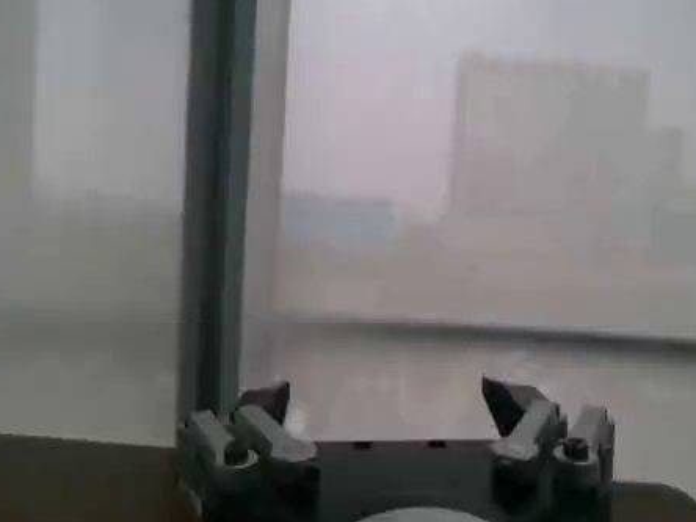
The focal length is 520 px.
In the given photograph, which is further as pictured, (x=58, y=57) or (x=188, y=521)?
(x=58, y=57)

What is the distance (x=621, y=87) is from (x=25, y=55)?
3.131ft

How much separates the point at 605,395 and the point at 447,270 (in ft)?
1.126

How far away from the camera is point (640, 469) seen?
2.794ft

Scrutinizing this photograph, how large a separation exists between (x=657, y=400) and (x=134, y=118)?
38.52 inches

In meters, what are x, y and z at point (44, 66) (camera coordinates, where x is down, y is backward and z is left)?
(-0.305, -0.833, 0.477)

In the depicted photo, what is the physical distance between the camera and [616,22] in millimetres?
829

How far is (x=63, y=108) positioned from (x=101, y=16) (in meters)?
0.156

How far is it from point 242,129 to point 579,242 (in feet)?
1.904

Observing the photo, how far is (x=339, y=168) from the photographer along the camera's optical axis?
85.0 cm

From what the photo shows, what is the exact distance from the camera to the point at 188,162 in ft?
2.749

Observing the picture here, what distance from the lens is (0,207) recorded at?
2.786 feet

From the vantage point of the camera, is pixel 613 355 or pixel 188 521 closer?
pixel 188 521

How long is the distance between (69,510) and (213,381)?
33.7cm

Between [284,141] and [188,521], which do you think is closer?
[188,521]

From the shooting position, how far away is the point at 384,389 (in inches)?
33.99

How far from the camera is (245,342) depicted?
0.866 meters

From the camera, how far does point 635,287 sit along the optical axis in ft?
2.777

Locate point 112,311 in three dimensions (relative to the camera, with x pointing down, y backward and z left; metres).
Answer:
(0.082, -0.856, 0.385)

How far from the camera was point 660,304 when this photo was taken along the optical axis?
0.846 m

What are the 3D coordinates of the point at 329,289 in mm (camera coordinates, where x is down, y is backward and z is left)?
(47, -860, 29)
